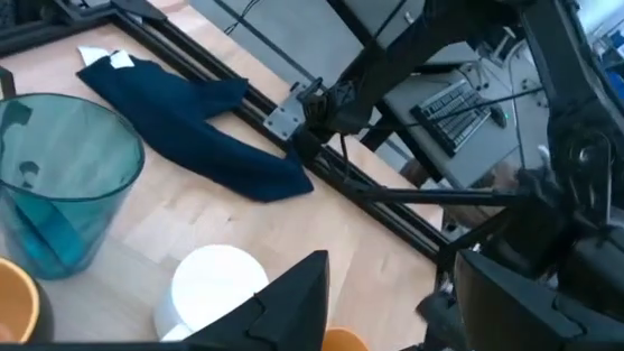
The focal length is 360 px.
Counting pixel columns from the left edge, does the teal tumbler seen at 71,145 sit in a lower-numbered column than the white handled mug seen at 220,275?
1. no 2. yes
Answer: 2.
If y coordinates were measured upward from the bottom edge of the photo, which of the white handled mug seen at 220,275 or the teal tumbler seen at 71,145 would have the larger y?
1. the teal tumbler 2. the white handled mug
Answer: 1.
